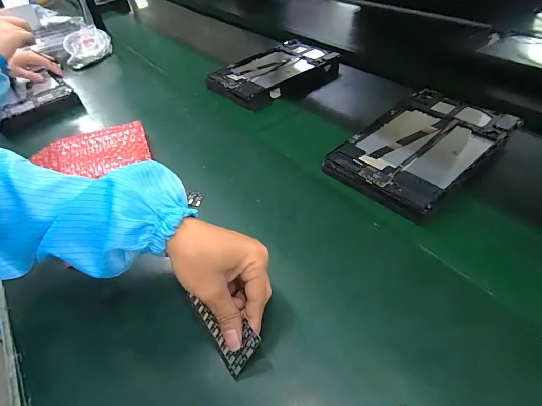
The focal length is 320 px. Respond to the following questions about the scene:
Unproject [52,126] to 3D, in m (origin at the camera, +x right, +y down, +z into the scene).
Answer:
(-0.421, -0.147, 0.627)

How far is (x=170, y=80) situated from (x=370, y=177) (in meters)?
0.526

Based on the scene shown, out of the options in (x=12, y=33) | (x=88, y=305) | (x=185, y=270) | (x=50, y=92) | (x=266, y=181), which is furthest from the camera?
(x=50, y=92)

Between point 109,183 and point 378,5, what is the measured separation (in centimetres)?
98.2

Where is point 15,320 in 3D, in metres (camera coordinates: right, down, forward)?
(-0.265, 0.122, 0.337)

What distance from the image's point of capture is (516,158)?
1.504 ft

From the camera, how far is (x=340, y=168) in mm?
421

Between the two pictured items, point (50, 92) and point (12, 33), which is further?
point (50, 92)

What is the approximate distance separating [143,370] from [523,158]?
541 mm

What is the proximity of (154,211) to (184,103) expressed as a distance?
1.396 feet

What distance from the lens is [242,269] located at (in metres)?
0.269

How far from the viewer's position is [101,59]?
82.1 cm

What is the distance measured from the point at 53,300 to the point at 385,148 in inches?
17.22

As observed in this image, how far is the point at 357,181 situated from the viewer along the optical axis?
0.408m

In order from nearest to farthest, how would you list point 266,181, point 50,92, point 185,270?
1. point 185,270
2. point 266,181
3. point 50,92

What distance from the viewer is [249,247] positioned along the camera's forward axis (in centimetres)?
27.0

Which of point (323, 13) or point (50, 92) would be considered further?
point (323, 13)

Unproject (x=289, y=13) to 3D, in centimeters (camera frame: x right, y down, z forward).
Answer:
(5.4, -56.6, 96.8)

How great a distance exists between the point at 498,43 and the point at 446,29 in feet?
0.761

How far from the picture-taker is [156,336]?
316mm

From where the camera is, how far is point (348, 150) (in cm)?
43.8

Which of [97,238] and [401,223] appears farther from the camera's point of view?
[401,223]

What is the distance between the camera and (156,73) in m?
0.761
